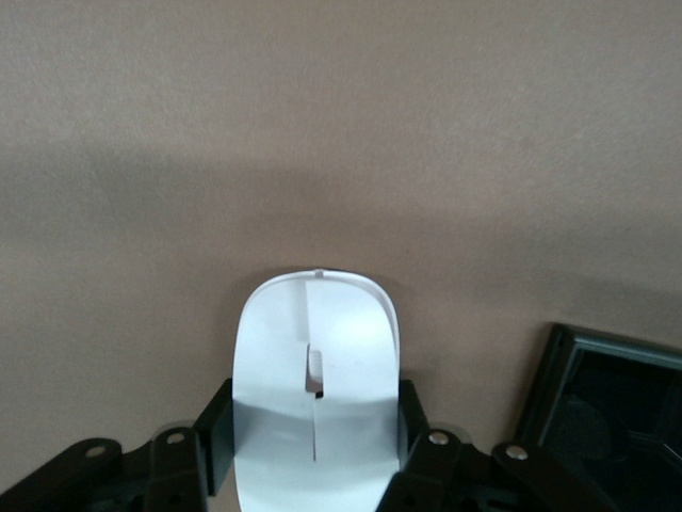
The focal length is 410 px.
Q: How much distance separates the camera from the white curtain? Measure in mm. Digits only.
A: Not visible
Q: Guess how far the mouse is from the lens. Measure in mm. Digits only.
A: 129
